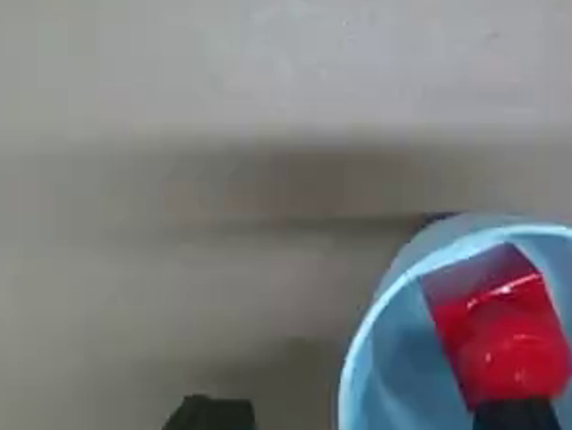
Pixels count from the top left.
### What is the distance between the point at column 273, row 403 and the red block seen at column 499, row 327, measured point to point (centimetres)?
about 8.9 cm

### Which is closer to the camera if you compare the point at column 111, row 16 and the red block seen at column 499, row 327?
the red block seen at column 499, row 327

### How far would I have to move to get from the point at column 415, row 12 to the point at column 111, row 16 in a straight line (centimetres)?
about 8.8 cm

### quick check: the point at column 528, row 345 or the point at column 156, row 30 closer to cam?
the point at column 528, row 345

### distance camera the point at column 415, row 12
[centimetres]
about 21.7 cm

